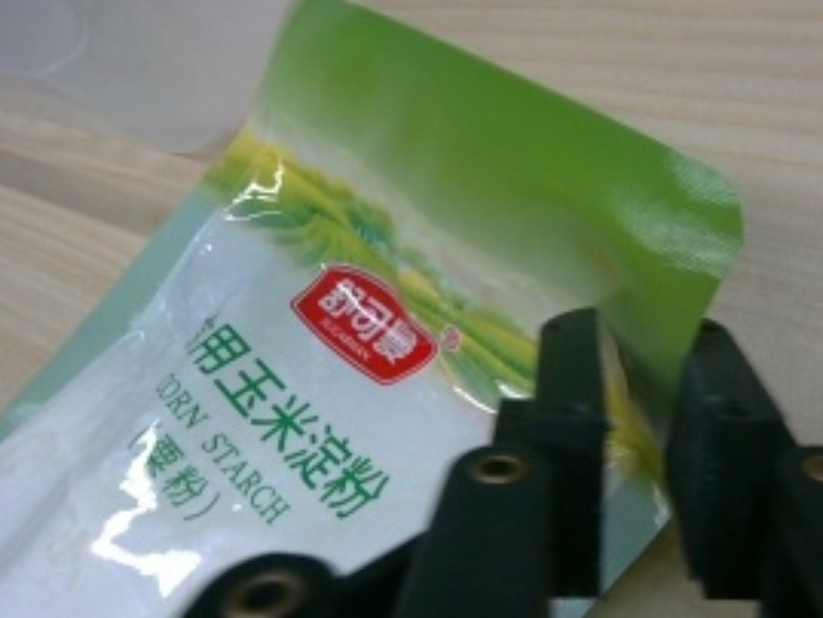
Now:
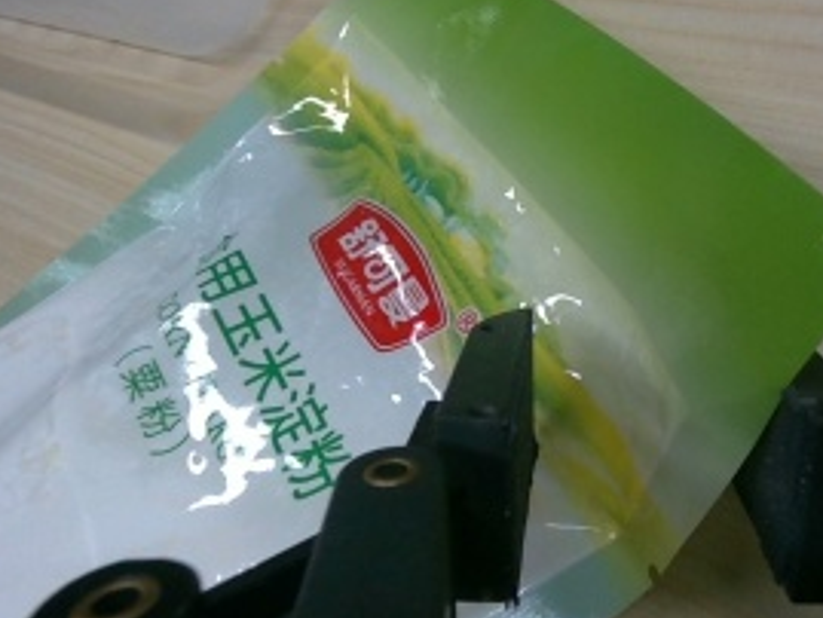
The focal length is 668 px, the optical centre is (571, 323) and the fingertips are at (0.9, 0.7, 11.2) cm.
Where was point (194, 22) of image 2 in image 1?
[177, 120]
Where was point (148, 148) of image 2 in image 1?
[127, 241]
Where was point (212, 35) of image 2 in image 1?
[196, 132]
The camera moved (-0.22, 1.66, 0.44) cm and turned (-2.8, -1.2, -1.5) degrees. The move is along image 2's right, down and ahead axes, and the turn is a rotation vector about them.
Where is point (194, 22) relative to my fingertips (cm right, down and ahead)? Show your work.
Match in image 1: (177, 120)
Lens distortion: small
With the camera's turn undone = (177, 120) rotated by (2.8, 1.2, 1.5) degrees = (195, 76)
Parallax in y = 76 - 22 = 54 px
Pixels from centre = 76 - 323 = -247 px
Depth = (focal length * move down - pixels from centre * move ahead) / parallax = (668 * 1.66 - (-247) * 0.44) / 54 = (1108.88 - (-108.68)) / 54 = 1217.56 / 54 = 22.5 cm
Right of the camera ~ -12.8 cm
Down from the camera ~ -10.3 cm
Offset = (right, down, depth) - fingertips = (-12.8, -10.3, 22.5) - (0.9, 0.7, 11.2) = (-13.7, -11.0, 11.3) cm
Between the fingers? no
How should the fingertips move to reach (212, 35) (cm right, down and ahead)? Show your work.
Match in image 1: (196, 132)
Lens distortion: small
With the camera's turn undone = (196, 132) rotated by (2.8, 1.2, 1.5) degrees = (214, 89)
Parallax in y = 89 - 35 = 54 px
Pixels from centre = 89 - 323 = -234 px
Depth = (focal length * move down - pixels from centre * move ahead) / parallax = (668 * 1.66 - (-234) * 0.44) / 54 = (1108.88 - (-102.96)) / 54 = 1211.84 / 54 = 22.4 cm
Right of the camera ~ -12.2 cm
Down from the camera ~ -9.8 cm
Offset = (right, down, depth) - fingertips = (-12.2, -9.8, 22.4) - (0.9, 0.7, 11.2) = (-13.1, -10.5, 11.2) cm
Between the fingers? no
